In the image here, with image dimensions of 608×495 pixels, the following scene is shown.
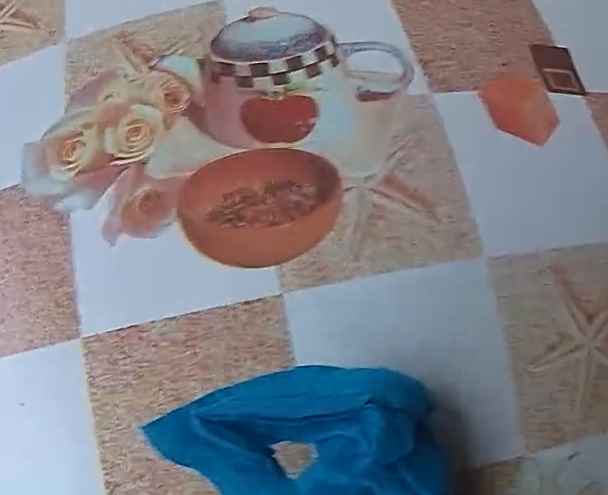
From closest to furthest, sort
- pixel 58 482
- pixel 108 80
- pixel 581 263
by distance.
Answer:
1. pixel 58 482
2. pixel 581 263
3. pixel 108 80

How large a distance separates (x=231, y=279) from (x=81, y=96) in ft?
0.31

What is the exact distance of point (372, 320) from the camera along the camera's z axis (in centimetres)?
15.8

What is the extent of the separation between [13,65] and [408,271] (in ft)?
0.58

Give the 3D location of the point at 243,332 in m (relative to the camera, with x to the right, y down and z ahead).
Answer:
(-0.018, 0.025, 0.156)

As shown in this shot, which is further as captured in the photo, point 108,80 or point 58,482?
point 108,80

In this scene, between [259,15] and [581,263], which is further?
[259,15]

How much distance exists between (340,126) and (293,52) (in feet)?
0.12

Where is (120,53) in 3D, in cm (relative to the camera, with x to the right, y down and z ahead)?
(-6.9, -8.0, 19.0)

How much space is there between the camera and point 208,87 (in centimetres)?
18.4

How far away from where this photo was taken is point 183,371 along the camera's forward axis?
0.500 ft

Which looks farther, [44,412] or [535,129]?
[535,129]

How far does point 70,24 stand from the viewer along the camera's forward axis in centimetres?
19.5

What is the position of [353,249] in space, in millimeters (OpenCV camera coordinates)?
(15, 0, 164)

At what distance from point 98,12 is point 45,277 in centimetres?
11.6

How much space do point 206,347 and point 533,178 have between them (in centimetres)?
12.5

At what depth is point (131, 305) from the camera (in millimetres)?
159

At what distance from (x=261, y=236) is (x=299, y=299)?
0.92 inches

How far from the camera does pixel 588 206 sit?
171 millimetres

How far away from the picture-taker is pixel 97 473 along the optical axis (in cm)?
14.2

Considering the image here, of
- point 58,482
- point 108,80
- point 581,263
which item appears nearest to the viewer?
point 58,482

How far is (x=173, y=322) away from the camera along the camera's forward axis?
15.7 cm

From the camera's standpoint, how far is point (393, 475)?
11.7cm
